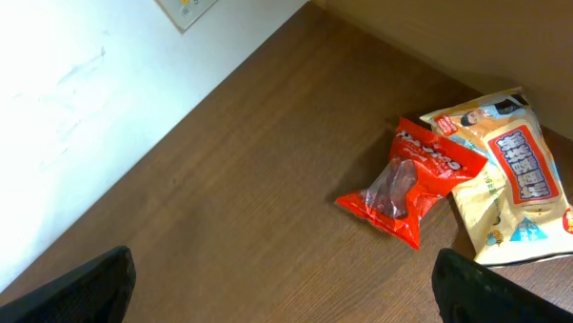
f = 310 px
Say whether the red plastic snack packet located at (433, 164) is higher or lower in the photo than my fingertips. The red plastic snack packet located at (433, 164) is higher in the photo.
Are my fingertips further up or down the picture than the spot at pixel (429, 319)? In the picture, the fingertips appear further up.
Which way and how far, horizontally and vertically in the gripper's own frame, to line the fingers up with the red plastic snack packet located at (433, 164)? Move 17.5 cm to the right and 9.3 cm down.
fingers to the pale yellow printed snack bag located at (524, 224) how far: Looks like 33.9 cm.
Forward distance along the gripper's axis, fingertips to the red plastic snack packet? Something like 25.0 cm.
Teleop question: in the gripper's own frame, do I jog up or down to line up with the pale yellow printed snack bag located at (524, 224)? It's down in the gripper's frame.
